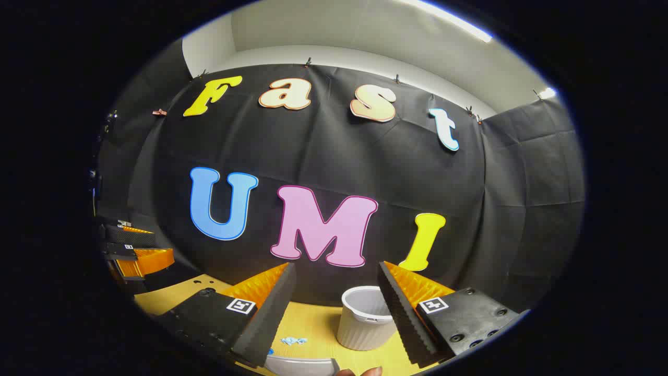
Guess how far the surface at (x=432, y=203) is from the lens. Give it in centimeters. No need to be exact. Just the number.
57
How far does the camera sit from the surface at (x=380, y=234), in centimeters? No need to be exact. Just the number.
56
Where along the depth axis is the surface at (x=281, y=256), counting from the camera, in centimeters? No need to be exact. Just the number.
53
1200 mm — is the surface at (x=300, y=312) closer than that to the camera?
yes
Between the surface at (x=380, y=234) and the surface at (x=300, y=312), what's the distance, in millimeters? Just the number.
491
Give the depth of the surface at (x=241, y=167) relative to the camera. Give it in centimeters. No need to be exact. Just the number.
52
